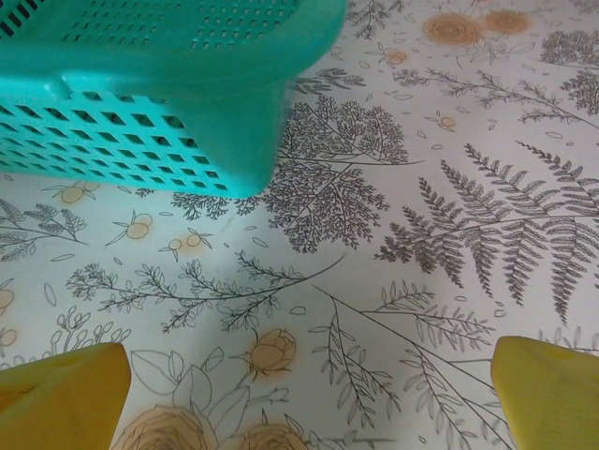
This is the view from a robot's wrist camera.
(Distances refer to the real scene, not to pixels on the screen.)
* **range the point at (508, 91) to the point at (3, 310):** 298 mm.
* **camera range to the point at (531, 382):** 78 mm.
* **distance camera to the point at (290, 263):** 172 mm.
